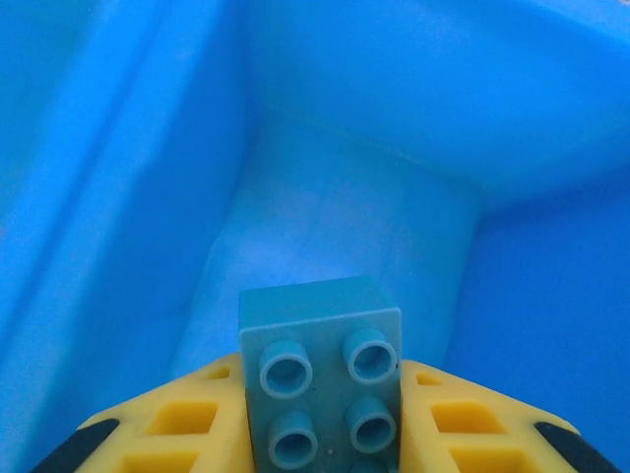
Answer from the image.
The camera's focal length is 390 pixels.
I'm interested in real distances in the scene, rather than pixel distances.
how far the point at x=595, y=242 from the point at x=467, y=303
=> 7.4 cm
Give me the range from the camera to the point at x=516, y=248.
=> 16.6 cm
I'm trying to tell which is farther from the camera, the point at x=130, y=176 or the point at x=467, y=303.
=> The point at x=467, y=303
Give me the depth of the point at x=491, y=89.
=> 13.4 cm
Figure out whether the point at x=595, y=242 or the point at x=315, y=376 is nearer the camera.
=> The point at x=315, y=376
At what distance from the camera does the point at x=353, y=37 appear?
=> 13.4 cm
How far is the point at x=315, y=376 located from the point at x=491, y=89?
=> 11.6 cm
